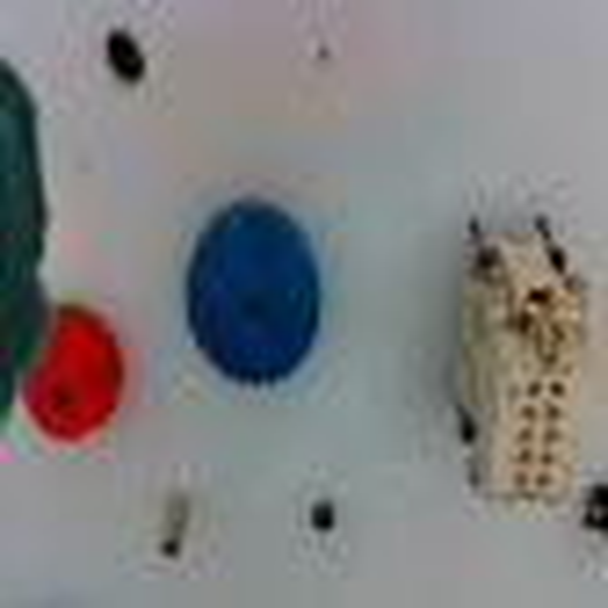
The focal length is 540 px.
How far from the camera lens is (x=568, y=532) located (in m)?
0.329

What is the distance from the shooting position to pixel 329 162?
28.7cm

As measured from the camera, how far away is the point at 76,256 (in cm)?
31.7

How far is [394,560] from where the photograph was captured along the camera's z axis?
14.05 inches

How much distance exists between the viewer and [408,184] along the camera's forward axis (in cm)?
28.6

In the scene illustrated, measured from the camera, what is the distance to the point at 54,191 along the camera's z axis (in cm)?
30.7

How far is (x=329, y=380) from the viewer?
1.067ft

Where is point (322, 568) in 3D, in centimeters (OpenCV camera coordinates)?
(1.1, 18.8, 36.4)

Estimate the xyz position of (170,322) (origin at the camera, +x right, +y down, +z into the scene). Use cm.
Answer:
(-8.2, 1.0, 32.2)

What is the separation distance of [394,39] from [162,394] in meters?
0.250

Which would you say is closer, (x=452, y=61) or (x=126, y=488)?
(x=452, y=61)

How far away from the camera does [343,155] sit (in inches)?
11.20

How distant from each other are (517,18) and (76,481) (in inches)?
16.05

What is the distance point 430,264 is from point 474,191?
4.7cm

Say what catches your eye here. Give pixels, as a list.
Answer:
- beige toothed block (524, 365)
- small dark pin (177, 524)
- blue gear (249, 293)
- red gear (68, 365)

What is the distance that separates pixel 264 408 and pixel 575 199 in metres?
0.222
